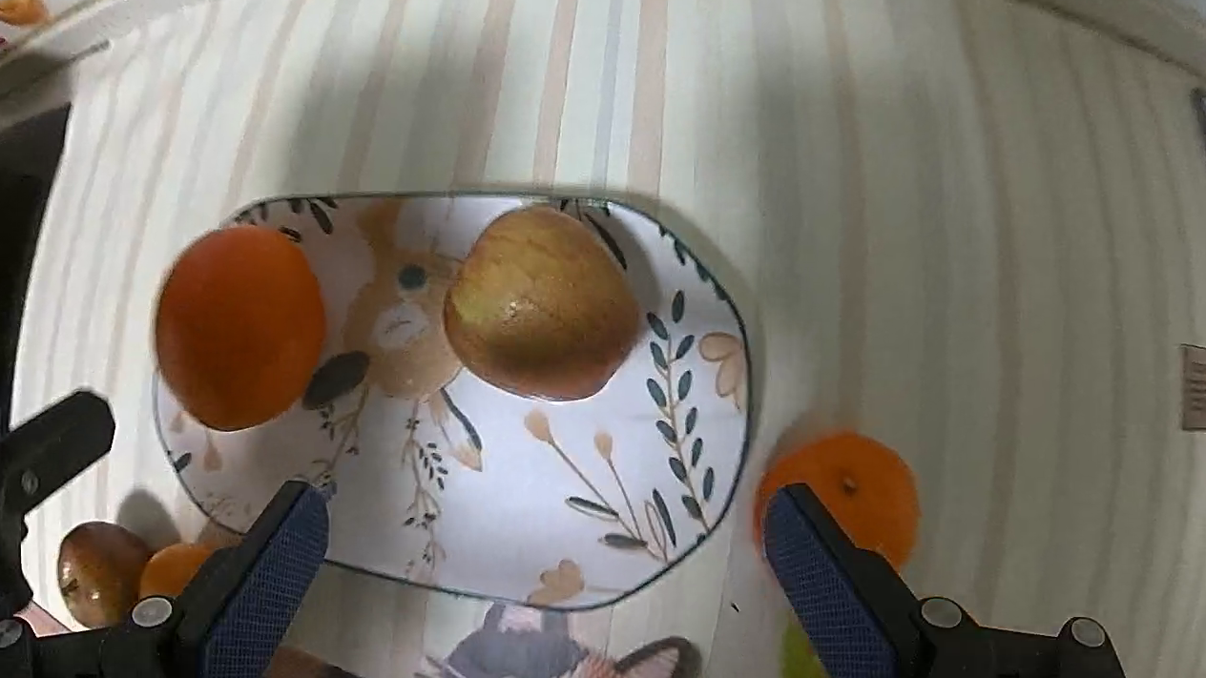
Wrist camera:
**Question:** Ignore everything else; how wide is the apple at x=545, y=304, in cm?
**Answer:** 6.3 cm.

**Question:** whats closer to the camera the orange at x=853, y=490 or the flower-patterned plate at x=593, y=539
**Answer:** The orange.

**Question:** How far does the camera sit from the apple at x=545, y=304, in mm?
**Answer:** 183 mm.

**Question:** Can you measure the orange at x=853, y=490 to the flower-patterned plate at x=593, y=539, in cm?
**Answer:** 10.0 cm.

